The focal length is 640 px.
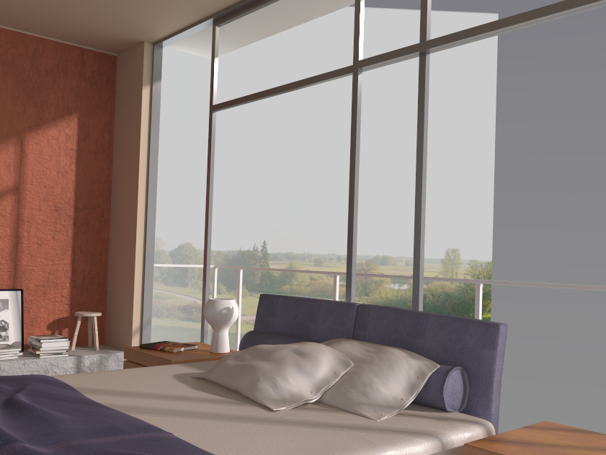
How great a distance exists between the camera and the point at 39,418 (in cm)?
216

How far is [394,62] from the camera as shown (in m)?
3.84

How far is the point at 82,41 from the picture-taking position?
20.0 ft

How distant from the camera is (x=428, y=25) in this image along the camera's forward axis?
144 inches

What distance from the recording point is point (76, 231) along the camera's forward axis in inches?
242

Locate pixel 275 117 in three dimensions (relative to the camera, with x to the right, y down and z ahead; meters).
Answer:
(-0.98, -3.94, 23.08)

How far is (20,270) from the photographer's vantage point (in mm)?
5802

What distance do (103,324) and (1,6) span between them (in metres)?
2.99

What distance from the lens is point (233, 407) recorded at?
2.60 meters

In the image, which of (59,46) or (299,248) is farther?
(299,248)

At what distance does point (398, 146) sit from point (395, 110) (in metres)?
1.32

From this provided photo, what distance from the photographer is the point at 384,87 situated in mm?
23241

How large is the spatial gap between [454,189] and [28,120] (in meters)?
19.0

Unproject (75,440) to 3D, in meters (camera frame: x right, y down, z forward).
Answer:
(-0.70, 0.66, 1.96)

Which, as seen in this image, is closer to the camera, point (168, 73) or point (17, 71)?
point (17, 71)

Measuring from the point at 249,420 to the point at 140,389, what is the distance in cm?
72

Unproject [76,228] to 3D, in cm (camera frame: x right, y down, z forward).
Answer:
(-217, 1, 614)

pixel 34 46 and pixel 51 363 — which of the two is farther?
pixel 34 46

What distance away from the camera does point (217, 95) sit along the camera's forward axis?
2307 centimetres

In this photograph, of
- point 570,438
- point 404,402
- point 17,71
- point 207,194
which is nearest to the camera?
point 570,438

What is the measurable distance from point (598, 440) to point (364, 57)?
2214 cm

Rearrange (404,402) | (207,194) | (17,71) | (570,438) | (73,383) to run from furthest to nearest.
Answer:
(17,71), (207,194), (73,383), (404,402), (570,438)

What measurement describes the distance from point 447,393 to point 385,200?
67.7 feet
